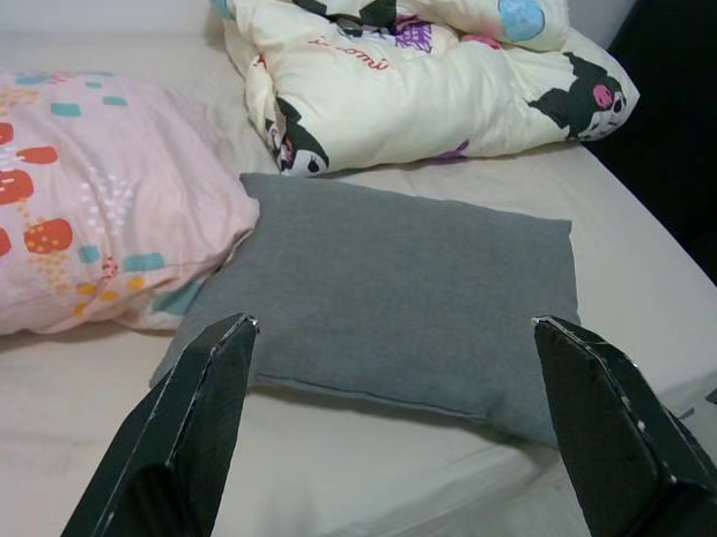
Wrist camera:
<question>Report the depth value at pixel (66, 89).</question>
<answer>48 centimetres</answer>
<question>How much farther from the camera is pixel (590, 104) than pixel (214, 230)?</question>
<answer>36 centimetres</answer>
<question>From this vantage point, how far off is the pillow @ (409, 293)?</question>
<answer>43 centimetres</answer>
